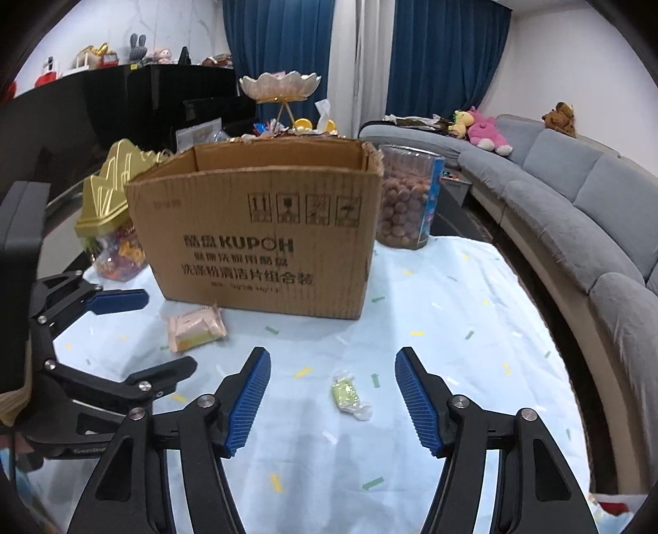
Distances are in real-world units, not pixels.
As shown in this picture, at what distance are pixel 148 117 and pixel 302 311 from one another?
1.899 meters

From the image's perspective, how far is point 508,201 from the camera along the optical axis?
938 millimetres

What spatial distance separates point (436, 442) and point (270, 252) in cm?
17.9

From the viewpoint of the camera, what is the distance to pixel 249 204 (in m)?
0.174

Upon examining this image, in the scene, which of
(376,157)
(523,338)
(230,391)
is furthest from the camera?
(523,338)

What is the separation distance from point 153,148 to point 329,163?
181.6cm

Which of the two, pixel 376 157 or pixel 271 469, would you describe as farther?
pixel 376 157

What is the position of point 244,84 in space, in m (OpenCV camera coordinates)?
(-0.203, -0.455, 0.424)

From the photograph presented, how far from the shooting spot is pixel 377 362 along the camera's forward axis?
0.715 ft

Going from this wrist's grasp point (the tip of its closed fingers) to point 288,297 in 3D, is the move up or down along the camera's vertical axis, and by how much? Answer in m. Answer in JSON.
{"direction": "up", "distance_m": 0.023}

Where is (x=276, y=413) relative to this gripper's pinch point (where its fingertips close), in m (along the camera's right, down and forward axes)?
(-0.045, 0.066, 0.047)

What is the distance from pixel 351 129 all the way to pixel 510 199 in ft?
5.865

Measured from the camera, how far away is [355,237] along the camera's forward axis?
0.189 metres

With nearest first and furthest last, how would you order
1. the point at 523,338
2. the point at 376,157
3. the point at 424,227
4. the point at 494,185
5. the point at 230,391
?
the point at 230,391 < the point at 376,157 < the point at 523,338 < the point at 424,227 < the point at 494,185

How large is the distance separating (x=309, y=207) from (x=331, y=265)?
54mm

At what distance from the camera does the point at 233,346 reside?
8.78 inches

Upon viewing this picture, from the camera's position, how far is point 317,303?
0.241 meters

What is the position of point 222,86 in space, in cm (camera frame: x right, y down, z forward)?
(-111.2, -197.7, 180.4)

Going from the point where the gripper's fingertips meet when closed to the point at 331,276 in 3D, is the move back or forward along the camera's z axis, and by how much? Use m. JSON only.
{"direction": "forward", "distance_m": 0.087}

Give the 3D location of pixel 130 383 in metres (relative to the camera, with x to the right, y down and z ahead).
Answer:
(-0.110, 0.055, 0.096)

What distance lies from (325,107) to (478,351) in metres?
0.767

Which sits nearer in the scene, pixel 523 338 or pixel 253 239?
pixel 253 239

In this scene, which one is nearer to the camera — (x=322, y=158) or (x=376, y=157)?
(x=376, y=157)

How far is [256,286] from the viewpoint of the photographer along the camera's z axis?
0.231 m

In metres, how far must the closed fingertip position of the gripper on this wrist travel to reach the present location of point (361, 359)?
0.099

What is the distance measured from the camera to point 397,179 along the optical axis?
0.313m

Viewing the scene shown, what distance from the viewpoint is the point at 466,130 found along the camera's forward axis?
185.1cm
